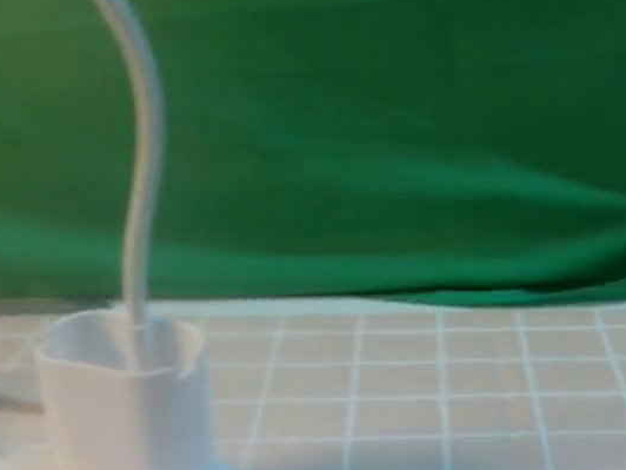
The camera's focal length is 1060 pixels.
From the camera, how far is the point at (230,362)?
59.5 centimeters
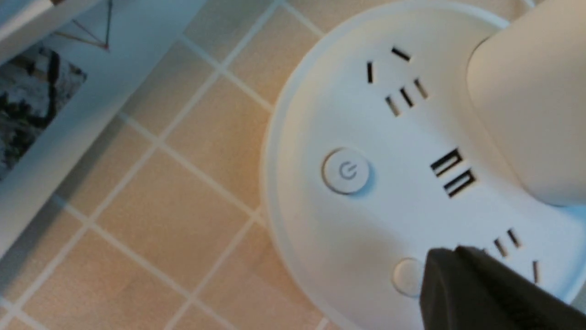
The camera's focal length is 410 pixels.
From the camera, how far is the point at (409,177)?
14.0 centimeters
